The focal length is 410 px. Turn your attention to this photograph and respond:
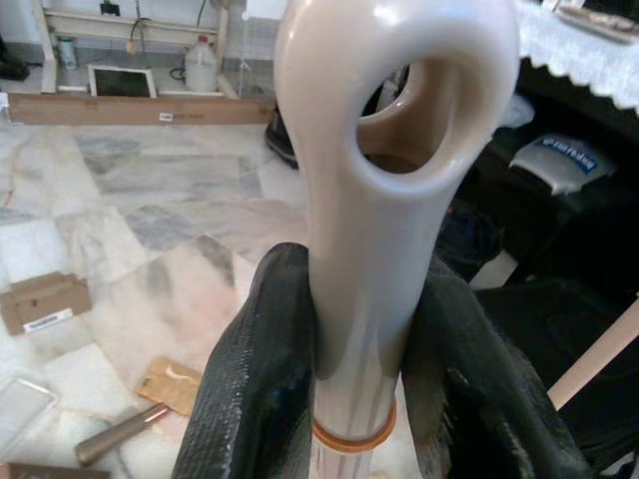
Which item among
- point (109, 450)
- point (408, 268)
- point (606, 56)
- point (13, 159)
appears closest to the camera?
point (408, 268)

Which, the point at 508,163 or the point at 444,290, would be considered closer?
the point at 444,290

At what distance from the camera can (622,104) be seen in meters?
0.929

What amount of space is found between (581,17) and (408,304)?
3.954 ft

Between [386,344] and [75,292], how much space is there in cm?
101.6

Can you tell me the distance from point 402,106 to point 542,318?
1.013 m

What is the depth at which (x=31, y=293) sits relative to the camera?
34.41 inches

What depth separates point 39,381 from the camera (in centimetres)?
81.2

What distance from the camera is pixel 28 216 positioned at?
3.690 ft

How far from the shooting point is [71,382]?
82.4 centimetres

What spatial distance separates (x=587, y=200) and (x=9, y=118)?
1.824 metres

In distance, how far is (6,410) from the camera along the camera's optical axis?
763 mm

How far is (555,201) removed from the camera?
3.143 feet

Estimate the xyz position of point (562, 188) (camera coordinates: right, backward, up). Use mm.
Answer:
(554, -935, 121)

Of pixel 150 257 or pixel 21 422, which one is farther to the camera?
pixel 150 257

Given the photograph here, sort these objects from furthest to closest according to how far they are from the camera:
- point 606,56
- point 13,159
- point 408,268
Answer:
point 13,159
point 606,56
point 408,268

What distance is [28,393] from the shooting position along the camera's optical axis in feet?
2.601

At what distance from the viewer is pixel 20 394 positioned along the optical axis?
2.586 feet

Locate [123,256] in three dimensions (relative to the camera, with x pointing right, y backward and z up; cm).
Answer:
(-54.3, -108.9, -4.6)

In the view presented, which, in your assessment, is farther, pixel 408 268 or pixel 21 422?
pixel 21 422

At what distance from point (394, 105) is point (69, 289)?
102.3 cm

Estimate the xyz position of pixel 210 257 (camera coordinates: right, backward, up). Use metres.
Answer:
(-0.326, -1.158, -0.051)
